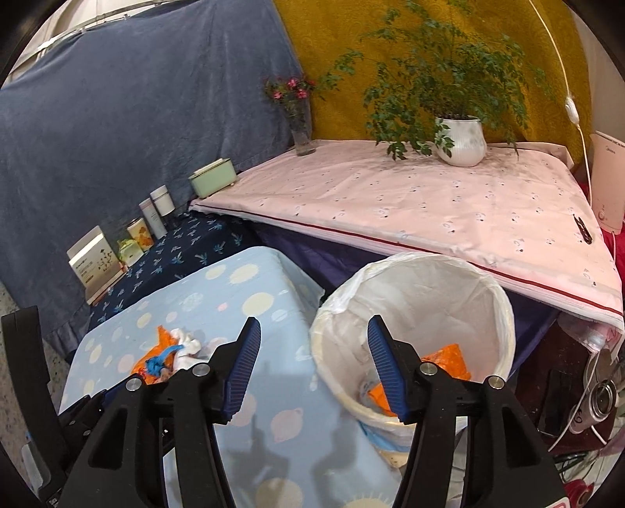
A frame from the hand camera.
A straight line from the surface at <488, 102> to the surface at <373, 140> would be 70.4 centimeters long.
A string stretched from the surface at <271, 371> to the surface at <192, 210> would measure 89.5 centimeters.
The scene depth at the surface at <192, 210> is 94.0 centimeters.
Between the surface at <373, 140> and the surface at <238, 394>, the one closer to the camera is the surface at <238, 394>.
Of the surface at <488, 102> and the surface at <271, 371>, nearest the camera position is the surface at <271, 371>.
